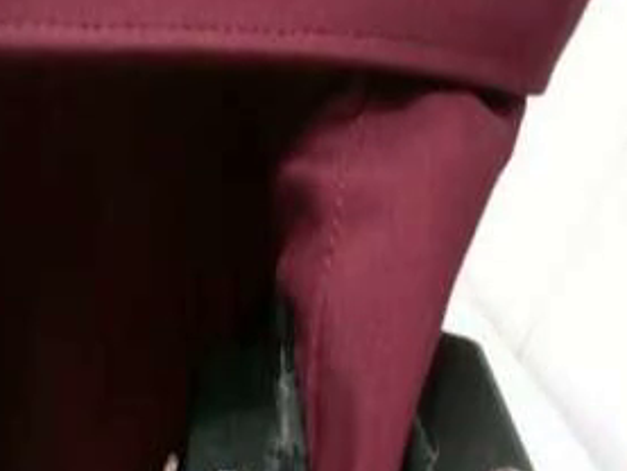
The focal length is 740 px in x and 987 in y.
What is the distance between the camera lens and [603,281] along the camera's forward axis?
2.206 feet

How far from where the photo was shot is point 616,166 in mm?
670

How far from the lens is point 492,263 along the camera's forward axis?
0.77 metres

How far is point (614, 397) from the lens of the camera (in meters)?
0.66

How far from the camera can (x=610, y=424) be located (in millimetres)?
658

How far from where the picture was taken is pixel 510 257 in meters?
0.75

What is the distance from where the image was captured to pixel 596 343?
674mm

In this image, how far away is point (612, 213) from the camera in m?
0.67
